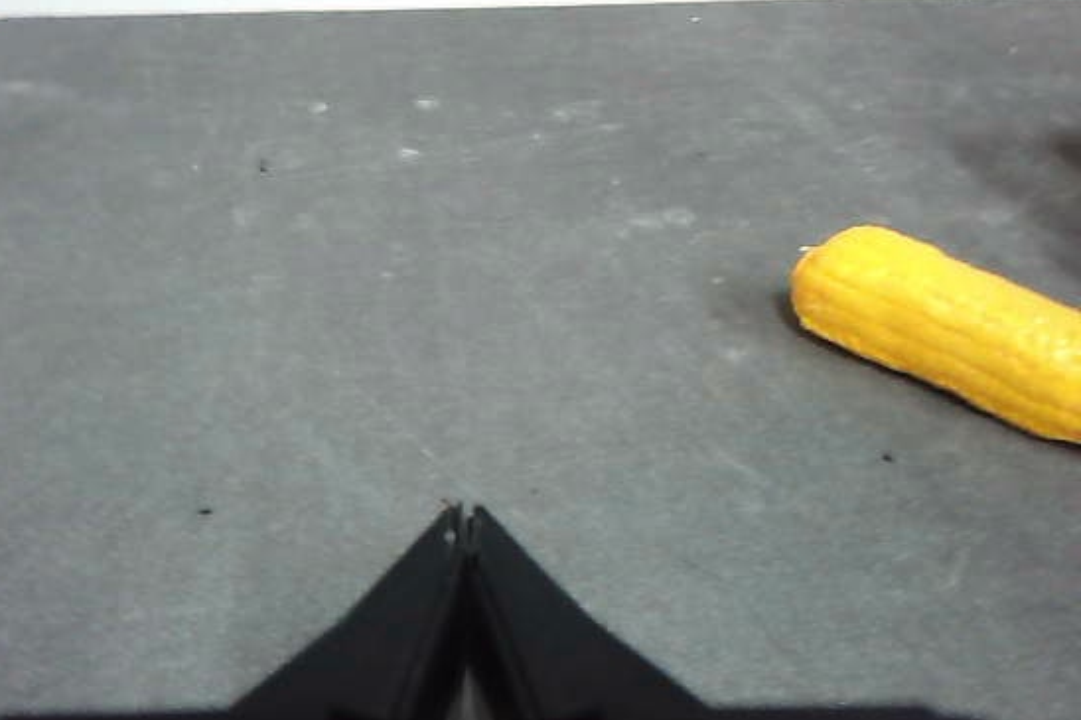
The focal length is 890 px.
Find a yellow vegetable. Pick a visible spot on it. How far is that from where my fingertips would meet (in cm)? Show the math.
Where the fingertips would meet: at (464, 537), depth ≈ 13.3 cm
Yellow vegetable: at (943, 330), depth ≈ 30.7 cm
Ahead = object depth - fingertip depth = 30.7 - 13.3 = 17.4 cm
Right of the fingertips ≈ 16.3 cm
Down from the fingertips ≈ -3.6 cm
Straight-line distance = √(ahead² + right² + down²) = √(17.4² + 16.3² + (-3.6)²) = 24.1 cm
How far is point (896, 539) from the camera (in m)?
0.264
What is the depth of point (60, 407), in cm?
30.4
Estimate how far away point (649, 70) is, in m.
0.575
